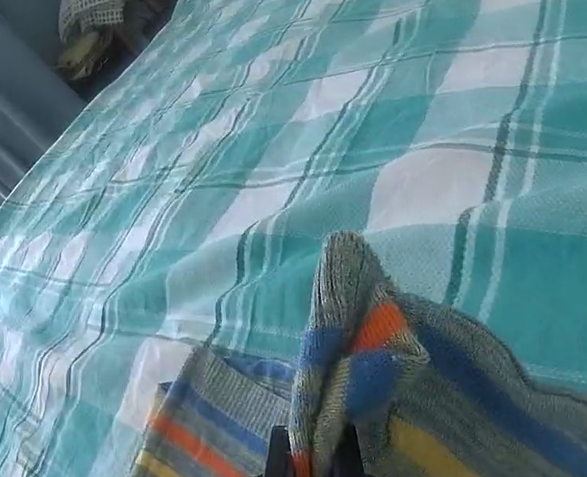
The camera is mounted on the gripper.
> Where in the image can you see the sweater?
(467, 429)
